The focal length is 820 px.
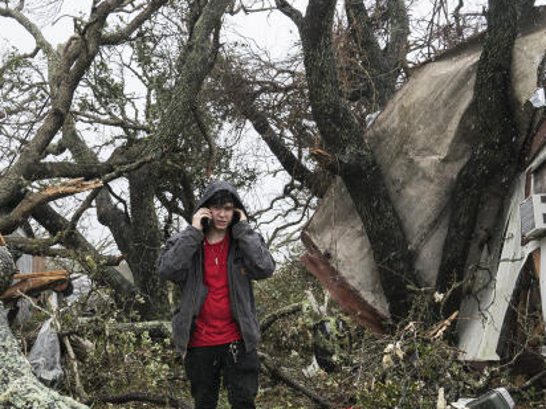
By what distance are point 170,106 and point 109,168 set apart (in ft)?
4.58

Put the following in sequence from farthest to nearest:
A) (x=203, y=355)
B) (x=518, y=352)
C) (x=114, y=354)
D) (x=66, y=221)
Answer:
(x=66, y=221) → (x=114, y=354) → (x=518, y=352) → (x=203, y=355)

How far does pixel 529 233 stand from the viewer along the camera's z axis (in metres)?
8.13

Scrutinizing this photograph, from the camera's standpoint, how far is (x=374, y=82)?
1179 cm

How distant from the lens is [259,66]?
13.8 metres

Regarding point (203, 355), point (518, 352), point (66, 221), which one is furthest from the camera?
point (66, 221)

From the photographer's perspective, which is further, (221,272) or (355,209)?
(355,209)

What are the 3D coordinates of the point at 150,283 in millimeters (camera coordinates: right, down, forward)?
(-2077, 1346, 13662)

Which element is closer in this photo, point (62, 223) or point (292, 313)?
point (292, 313)

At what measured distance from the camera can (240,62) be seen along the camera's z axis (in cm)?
1418

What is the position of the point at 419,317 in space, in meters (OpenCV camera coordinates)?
(1.43, 1.11, 8.02)

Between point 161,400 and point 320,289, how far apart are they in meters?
5.32

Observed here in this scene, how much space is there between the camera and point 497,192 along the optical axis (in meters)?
8.96

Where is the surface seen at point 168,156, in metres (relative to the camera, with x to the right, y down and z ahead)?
(-1.75, -0.78, 13.75)

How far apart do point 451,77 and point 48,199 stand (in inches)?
241

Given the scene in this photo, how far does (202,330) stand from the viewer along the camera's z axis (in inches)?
206

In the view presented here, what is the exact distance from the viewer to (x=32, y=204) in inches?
477

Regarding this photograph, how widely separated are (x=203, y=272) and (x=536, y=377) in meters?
3.59

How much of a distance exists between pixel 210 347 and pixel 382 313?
461cm

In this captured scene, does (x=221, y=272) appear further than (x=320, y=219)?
No

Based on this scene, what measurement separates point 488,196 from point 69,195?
6.21 metres

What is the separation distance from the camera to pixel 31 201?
12.1 m

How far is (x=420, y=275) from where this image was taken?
927 centimetres
